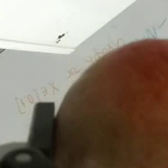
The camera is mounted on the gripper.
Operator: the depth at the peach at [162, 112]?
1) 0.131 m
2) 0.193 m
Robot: 1)
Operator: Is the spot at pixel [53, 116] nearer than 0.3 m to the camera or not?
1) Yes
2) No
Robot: 1)
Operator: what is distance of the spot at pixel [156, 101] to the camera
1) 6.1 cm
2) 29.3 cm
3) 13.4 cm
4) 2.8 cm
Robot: 3)
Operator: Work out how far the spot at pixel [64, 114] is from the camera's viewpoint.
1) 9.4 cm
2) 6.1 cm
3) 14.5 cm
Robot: 3)
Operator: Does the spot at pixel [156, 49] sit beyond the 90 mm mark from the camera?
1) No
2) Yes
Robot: 2)
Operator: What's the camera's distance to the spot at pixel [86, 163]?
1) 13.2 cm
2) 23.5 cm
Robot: 1)
